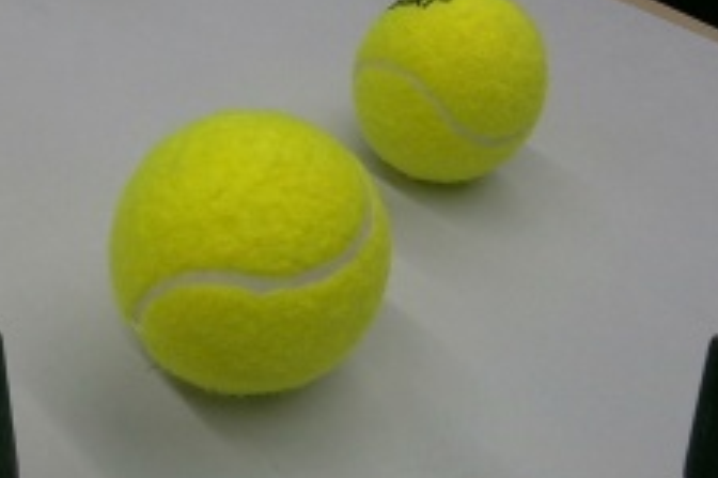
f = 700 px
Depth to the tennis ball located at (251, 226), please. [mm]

137 mm.

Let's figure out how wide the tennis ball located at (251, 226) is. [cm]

6.1 cm.

